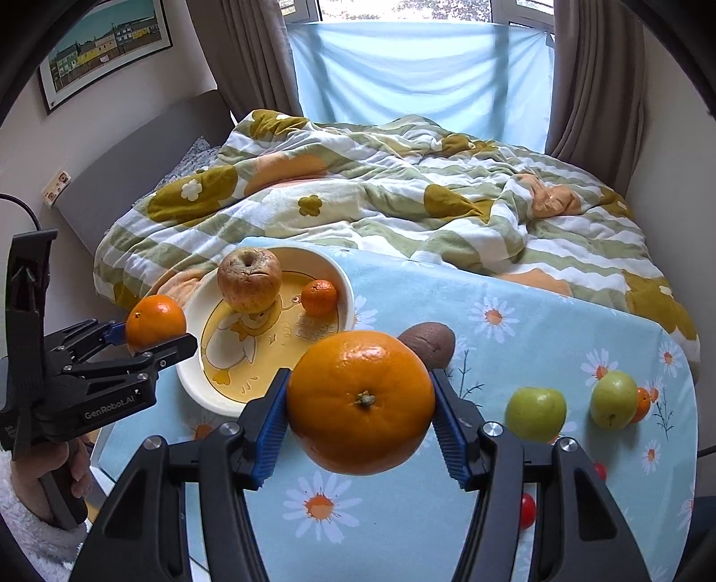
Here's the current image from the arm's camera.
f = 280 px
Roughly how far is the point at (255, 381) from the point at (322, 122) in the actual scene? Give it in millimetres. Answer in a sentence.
The actual distance between the point at (255, 381) and the point at (322, 122) is close to 1537 mm.
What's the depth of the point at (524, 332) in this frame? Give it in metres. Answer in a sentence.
Along the camera's viewing axis, the point at (524, 332) is 0.241 m out.
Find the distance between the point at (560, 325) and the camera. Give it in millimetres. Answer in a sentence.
The distance between the lens and the point at (560, 325) is 237 mm.
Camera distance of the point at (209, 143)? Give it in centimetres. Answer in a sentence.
The point at (209, 143) is at a depth of 109.8 cm.
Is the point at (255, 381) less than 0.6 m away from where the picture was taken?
Yes
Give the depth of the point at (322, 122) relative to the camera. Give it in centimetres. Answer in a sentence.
The point at (322, 122) lies at roughly 130.0 cm from the camera.
